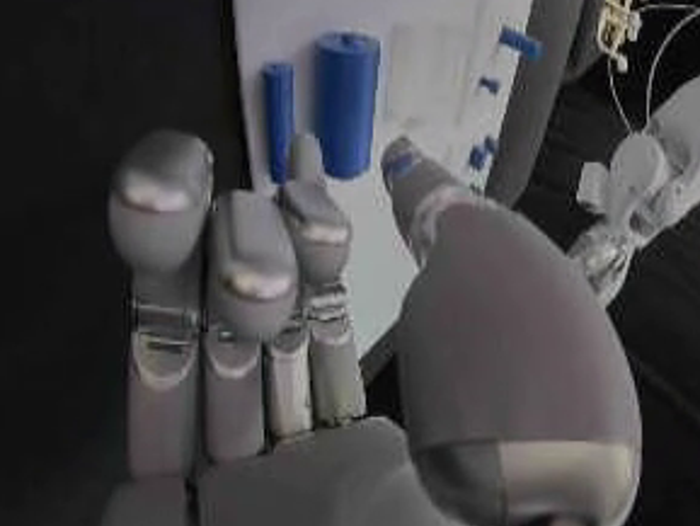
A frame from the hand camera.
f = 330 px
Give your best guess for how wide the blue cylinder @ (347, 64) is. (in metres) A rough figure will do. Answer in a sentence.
That'd be about 0.03 metres.
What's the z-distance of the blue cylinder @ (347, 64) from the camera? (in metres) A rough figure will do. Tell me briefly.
Looks like 0.15 metres.
